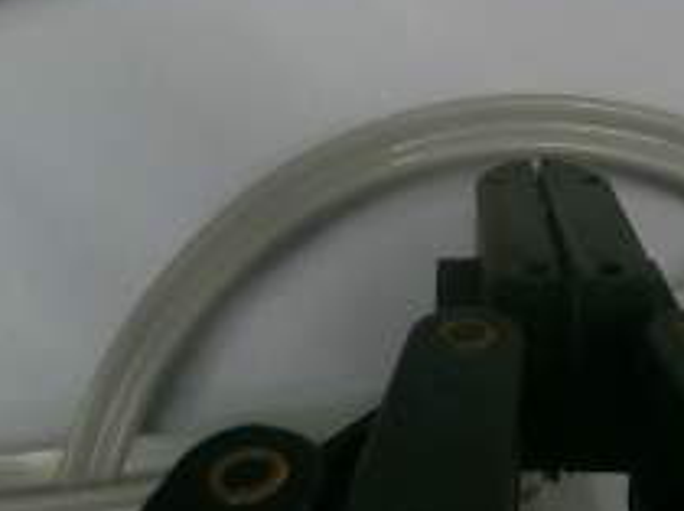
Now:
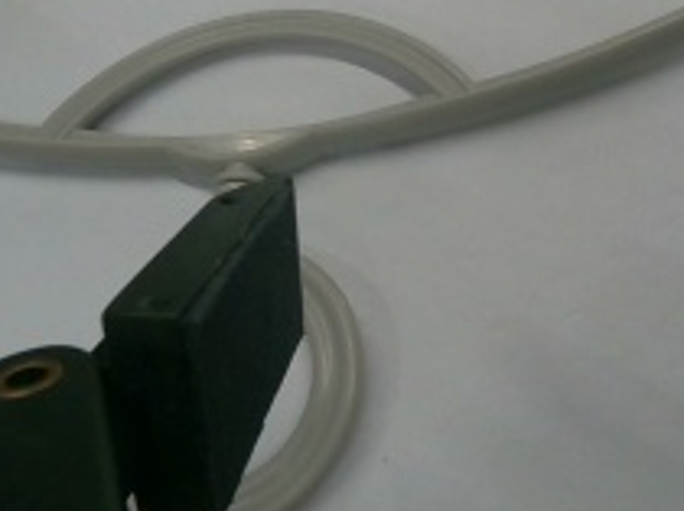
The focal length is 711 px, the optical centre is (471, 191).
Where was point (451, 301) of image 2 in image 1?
out of view
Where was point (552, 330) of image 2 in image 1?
out of view
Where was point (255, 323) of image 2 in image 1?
on the gripper
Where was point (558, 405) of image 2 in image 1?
out of view
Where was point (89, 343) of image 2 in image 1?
out of view
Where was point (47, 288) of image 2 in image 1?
out of view
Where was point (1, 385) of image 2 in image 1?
on the gripper
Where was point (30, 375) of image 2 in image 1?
on the gripper
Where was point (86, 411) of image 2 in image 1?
on the gripper
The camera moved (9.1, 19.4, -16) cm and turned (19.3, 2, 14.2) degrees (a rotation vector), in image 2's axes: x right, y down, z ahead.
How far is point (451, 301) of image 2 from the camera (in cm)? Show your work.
In image 1: out of view, so can't triangulate
Depth ~ 16.8 cm
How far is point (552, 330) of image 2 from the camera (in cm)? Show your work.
In image 1: out of view, so can't triangulate
Depth ~ 16.2 cm
